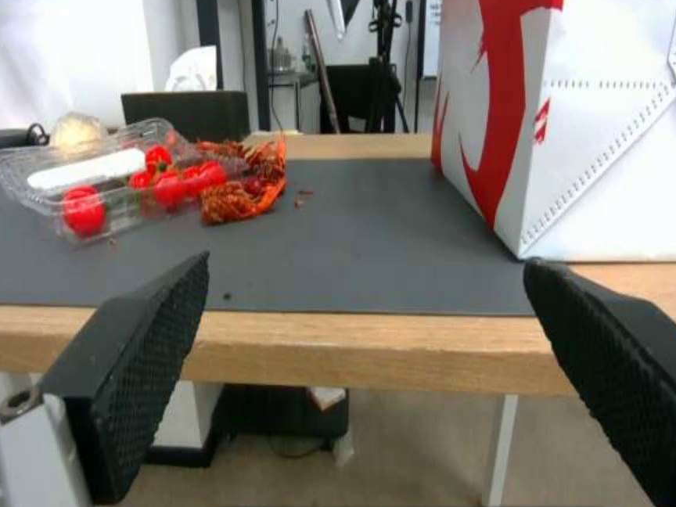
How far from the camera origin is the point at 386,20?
6.109ft

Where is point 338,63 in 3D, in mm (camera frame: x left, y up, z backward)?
(-3, 1039, -2754)

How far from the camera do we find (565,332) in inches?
4.00

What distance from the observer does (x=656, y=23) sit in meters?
0.244

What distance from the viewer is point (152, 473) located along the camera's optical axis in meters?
1.127

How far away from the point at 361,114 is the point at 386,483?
1.966m

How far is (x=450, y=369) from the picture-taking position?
0.204 meters

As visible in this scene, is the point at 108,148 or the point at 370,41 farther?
the point at 370,41

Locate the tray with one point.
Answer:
(88, 185)

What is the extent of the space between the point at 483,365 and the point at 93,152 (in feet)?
1.678

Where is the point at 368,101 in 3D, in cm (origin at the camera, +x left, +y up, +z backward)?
(-21.1, 78.0, -258.5)

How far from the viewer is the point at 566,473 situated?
1094 millimetres

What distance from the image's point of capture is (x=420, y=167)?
1.784ft

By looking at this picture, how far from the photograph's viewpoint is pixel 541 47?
9.75 inches

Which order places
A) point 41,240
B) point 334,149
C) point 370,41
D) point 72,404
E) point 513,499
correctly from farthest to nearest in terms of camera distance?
point 370,41 → point 513,499 → point 334,149 → point 41,240 → point 72,404

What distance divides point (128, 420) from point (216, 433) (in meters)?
1.250

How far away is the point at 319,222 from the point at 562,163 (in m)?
0.205

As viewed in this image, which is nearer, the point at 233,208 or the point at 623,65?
the point at 623,65
